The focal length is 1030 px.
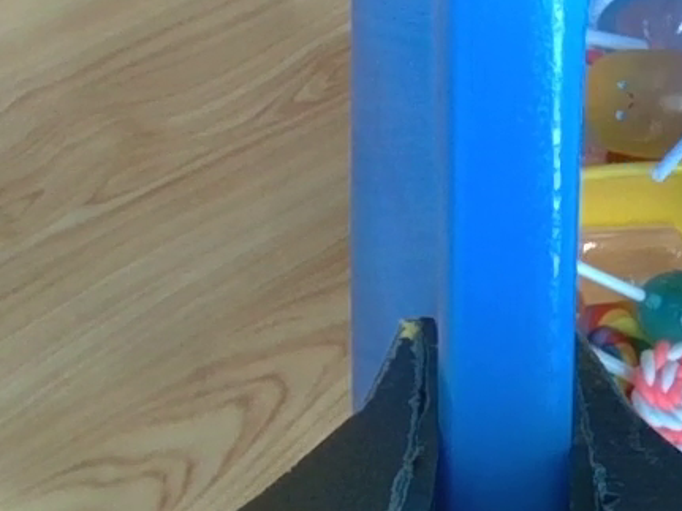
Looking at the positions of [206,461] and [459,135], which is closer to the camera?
[459,135]

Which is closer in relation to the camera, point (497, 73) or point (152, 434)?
point (497, 73)

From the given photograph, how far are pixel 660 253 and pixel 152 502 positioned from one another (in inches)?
5.55

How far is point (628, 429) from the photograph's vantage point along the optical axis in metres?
0.100

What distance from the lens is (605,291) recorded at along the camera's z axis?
19.6 centimetres

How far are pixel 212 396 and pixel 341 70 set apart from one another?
0.291 ft

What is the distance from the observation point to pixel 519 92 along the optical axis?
9.7 centimetres

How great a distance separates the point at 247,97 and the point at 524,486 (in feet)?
0.585

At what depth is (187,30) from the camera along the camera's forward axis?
10.24 inches

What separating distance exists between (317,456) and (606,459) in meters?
0.027

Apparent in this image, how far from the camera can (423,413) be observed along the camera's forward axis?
0.107m

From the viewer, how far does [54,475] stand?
0.852 feet

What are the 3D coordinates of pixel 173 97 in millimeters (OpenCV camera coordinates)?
(-40, -39, 260)

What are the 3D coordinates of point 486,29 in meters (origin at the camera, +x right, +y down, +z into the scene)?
(0.014, -0.021, 0.096)

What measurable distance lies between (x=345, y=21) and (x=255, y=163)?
44 mm

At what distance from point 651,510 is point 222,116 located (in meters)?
0.199

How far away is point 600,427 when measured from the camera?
0.327 feet

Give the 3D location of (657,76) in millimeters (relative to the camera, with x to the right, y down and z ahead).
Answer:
(61, -35, 191)

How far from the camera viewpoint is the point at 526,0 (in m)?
0.096

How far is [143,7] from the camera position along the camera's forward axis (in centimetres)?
25.8

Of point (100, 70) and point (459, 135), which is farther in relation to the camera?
point (100, 70)
